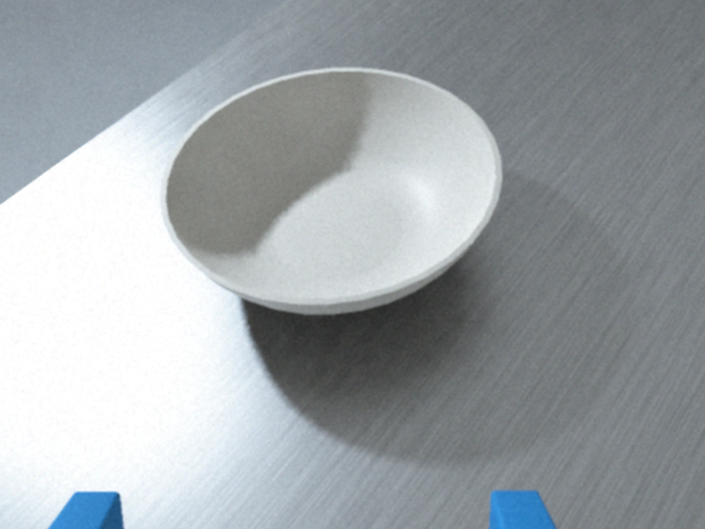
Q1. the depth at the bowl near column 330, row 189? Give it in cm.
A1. 42.1

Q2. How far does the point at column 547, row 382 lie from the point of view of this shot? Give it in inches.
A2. 13.3

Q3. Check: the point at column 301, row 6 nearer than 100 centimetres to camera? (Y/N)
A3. Y

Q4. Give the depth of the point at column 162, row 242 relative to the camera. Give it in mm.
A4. 411

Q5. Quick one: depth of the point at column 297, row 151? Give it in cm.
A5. 42.9

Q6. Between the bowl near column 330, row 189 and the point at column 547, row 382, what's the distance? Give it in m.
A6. 0.155

